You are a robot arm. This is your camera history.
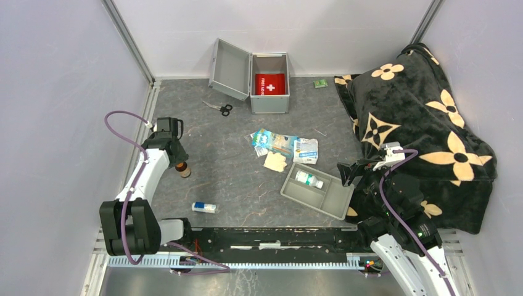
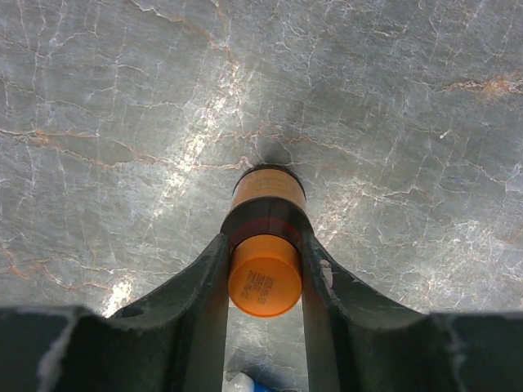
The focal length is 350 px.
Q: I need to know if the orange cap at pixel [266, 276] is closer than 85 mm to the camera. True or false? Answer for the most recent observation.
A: False
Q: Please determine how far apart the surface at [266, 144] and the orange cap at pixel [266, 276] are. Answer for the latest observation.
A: It's about 105 mm.
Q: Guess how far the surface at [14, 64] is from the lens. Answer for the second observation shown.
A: I'd estimate 203 mm.
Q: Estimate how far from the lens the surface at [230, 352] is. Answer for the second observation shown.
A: 46 mm from the camera.
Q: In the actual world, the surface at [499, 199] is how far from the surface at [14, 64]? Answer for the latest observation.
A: My estimate is 301 mm.
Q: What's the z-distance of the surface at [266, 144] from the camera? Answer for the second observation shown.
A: 212 mm.
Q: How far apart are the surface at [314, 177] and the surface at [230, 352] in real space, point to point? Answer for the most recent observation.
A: That's roughly 178 mm.
